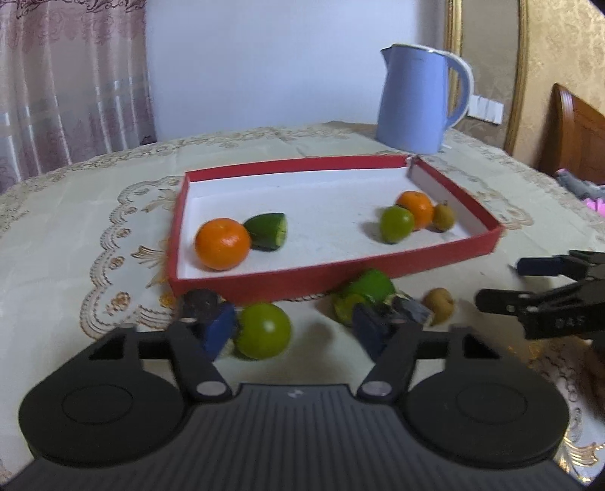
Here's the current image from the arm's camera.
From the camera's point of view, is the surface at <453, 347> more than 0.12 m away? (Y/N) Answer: N
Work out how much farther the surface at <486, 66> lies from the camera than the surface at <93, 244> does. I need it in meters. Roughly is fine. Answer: Roughly 0.48 m farther from the camera.
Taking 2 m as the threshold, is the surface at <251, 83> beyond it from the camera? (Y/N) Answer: N
